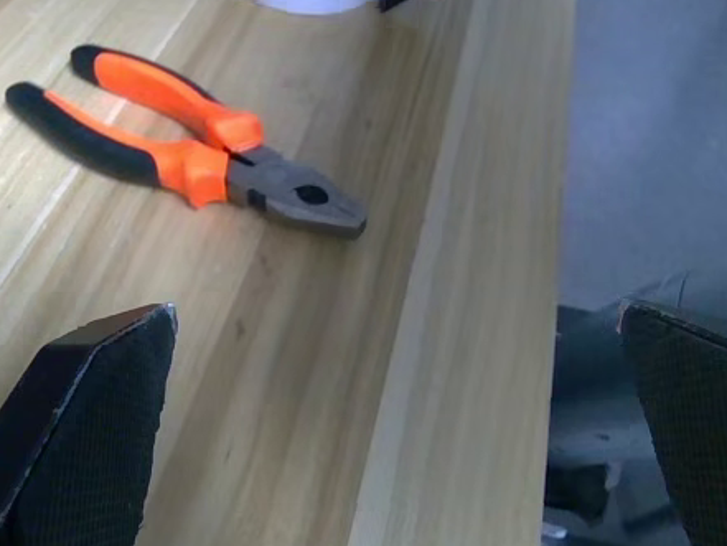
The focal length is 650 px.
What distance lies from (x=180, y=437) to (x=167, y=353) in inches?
4.19

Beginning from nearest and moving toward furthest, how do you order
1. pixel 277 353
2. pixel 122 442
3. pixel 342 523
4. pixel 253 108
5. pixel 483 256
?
pixel 122 442 → pixel 342 523 → pixel 277 353 → pixel 483 256 → pixel 253 108

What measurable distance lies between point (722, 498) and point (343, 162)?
8.36 inches

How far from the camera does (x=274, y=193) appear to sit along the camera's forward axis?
237 mm

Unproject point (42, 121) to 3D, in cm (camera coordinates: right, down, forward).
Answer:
(-12.9, -6.1, 25.4)

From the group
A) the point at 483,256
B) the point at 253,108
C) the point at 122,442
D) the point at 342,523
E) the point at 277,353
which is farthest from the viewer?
the point at 253,108

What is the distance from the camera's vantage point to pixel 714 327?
0.267ft

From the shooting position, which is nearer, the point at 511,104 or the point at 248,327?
the point at 248,327

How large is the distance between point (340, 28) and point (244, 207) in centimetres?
12.5

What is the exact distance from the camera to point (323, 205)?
238 millimetres

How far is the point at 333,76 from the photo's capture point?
30.0 cm

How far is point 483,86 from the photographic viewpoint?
30.3 cm

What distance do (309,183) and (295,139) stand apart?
0.042 metres

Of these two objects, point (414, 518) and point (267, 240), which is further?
point (267, 240)

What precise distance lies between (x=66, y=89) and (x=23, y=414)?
0.257m

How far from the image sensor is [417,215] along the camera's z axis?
0.255 meters

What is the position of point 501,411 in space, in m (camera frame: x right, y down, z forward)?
(0.044, 0.045, 0.212)

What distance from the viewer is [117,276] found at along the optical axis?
0.228 meters

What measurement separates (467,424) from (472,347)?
0.092 feet

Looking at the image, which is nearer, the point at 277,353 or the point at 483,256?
the point at 277,353

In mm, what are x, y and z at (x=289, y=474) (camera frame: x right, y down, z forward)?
(-22, 60, 195)

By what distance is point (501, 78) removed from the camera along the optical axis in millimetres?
308

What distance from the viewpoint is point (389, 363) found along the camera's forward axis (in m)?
0.218
